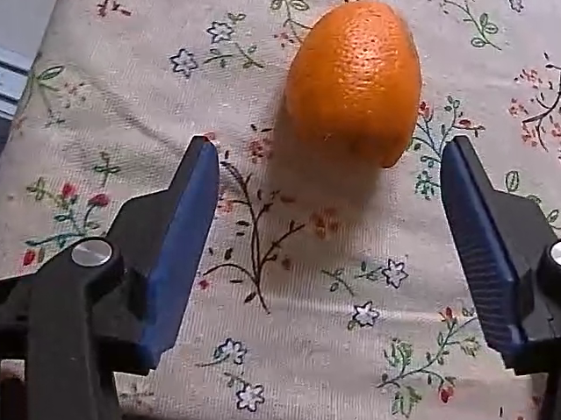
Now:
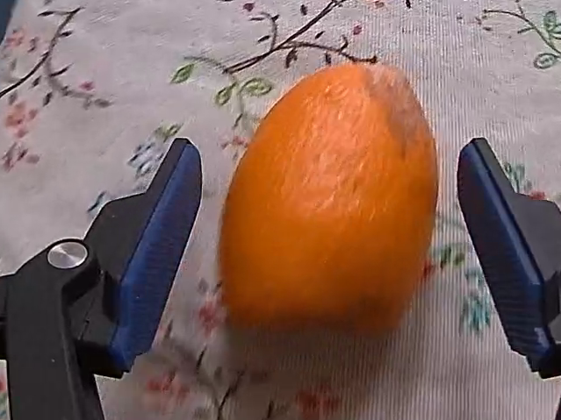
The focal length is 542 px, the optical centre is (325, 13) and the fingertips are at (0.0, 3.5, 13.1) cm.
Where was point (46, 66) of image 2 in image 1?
out of view
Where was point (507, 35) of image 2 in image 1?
[457, 20]
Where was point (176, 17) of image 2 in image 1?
out of view
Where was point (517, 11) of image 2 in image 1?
[464, 7]
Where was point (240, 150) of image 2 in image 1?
[286, 42]
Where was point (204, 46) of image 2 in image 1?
out of view
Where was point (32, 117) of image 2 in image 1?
out of view
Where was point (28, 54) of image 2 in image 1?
out of view
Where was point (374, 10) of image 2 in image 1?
out of view
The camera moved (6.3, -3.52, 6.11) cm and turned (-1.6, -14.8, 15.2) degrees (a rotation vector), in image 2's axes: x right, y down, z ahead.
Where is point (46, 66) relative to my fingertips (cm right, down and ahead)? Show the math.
In image 1: out of view, so can't triangulate
Depth by eye ≈ 15.2 cm
Right of the camera ≈ -8.7 cm
Down from the camera ≈ 1.6 cm
From the fingertips = (right, down, depth) − fingertips = (-8.7, 1.6, 15.2) − (0.0, 3.5, 13.1) = (-8.7, -1.9, 2.1) cm
Between the fingers? no
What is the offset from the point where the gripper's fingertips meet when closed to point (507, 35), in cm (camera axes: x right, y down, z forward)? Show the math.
In image 1: (457, 20)
Lens distortion: small
With the camera's turn undone = (457, 20) rotated by (1.6, 14.8, -15.2) degrees = (612, -54)
Disparity in x = 612 − 507 = 105 px
Pixels from centre = 612 − 325 = 287 px
Depth = (focal length × move right − pixels from centre × move ahead) ÷ disparity = (542 × 6.3 − 287 × 6.11) ÷ 105 = (3414.6 − 1753.57) ÷ 105 = 1661.03 ÷ 105 = 15.8 cm
Right of the camera ≈ 5.5 cm
Down from the camera ≈ 0.7 cm
From the fingertips = (right, down, depth) − fingertips = (5.5, 0.7, 15.8) − (0.0, 3.5, 13.1) = (5.5, -2.8, 2.7) cm
Between the fingers? no
